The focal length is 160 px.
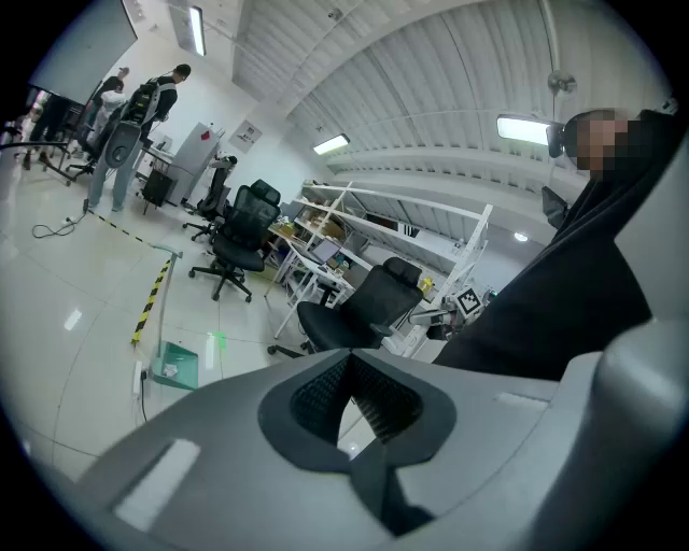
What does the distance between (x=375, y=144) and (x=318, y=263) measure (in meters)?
2.618

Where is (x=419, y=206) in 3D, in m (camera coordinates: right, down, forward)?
(0.800, -0.748, 1.637)

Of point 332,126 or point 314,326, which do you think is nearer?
point 314,326

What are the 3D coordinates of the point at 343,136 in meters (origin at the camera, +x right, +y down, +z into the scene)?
(-0.049, -2.185, 2.125)

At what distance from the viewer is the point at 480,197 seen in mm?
1674

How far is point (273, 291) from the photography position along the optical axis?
2.198m

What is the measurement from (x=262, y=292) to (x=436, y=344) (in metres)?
2.481

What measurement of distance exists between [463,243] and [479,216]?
0.907ft

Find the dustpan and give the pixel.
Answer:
[179, 364]

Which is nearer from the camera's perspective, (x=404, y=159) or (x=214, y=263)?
(x=214, y=263)

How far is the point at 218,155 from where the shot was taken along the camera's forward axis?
5.058ft

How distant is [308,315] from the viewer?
1.046 m

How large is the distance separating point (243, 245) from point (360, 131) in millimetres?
2772

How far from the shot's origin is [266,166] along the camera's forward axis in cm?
301.7

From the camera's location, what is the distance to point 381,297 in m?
1.306

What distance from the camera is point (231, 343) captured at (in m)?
0.997

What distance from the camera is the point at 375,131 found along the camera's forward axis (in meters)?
2.207
